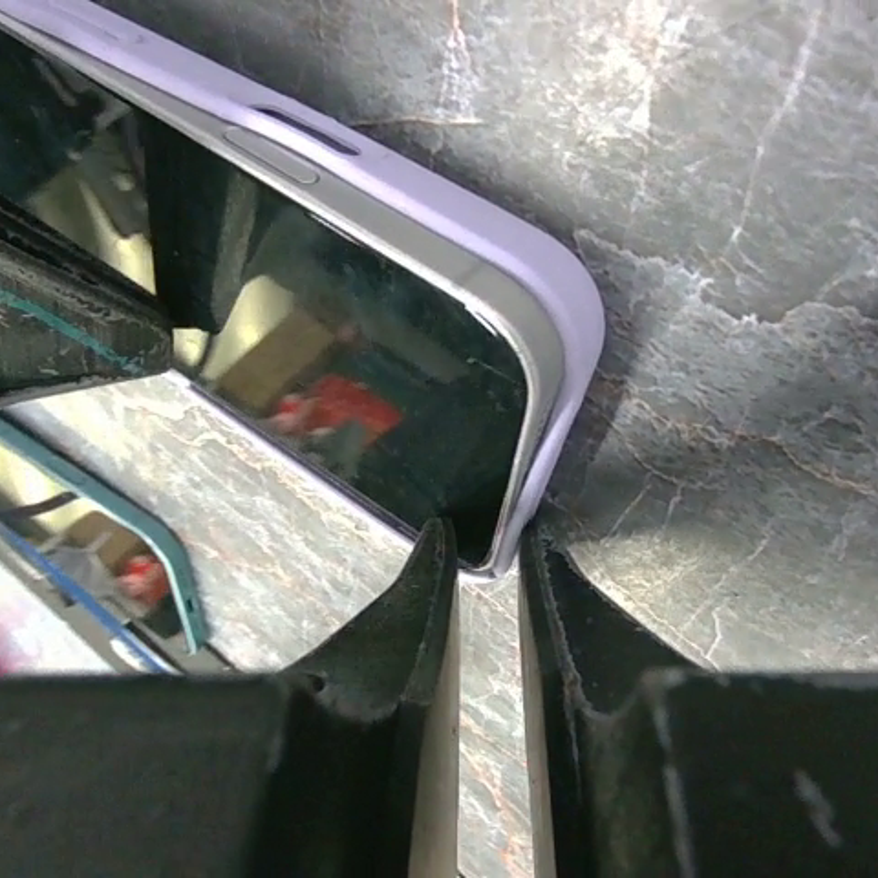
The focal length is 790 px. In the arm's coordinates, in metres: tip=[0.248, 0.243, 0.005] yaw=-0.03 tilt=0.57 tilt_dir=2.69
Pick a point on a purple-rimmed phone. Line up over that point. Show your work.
Purple-rimmed phone: pixel (397, 311)
Where the gripper would land: (510, 513)
Error right in the image ~ -0.013 m
Error up in the image ~ 0.046 m
Image right, in the arm's axes = (cos(yaw), sin(yaw)) = (cos(-0.03), sin(-0.03)) = (1.000, -0.030)
Image up, in the arm's axes = (-sin(yaw), cos(yaw)) = (0.030, 1.000)
Move = error right * image right + error up * image up = -0.013 * (1.000, -0.030) + 0.046 * (0.030, 1.000) = (-0.012, 0.046) m
Target = tip + move = (0.248, 0.243) + (-0.012, 0.046) = (0.236, 0.289) m
Length of the move = sqrt((-0.012)**2 + 0.046**2) = 0.048 m
Lined up to begin with (within 0.02 m)? 0.048 >= 0.02, so no
